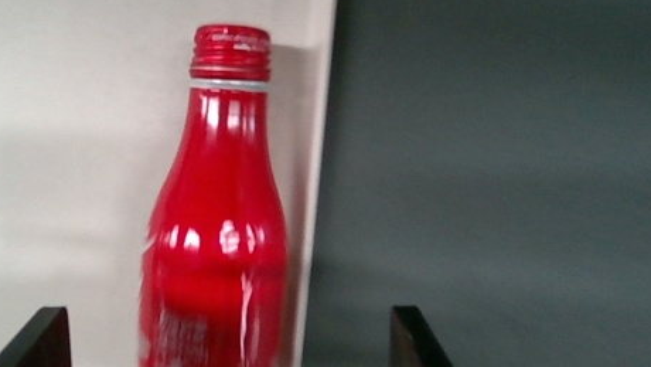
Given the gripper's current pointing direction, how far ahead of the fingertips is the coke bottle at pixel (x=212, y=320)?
roughly 4.4 centimeters
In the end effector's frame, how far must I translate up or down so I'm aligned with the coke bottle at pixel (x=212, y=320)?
2.3 centimeters down
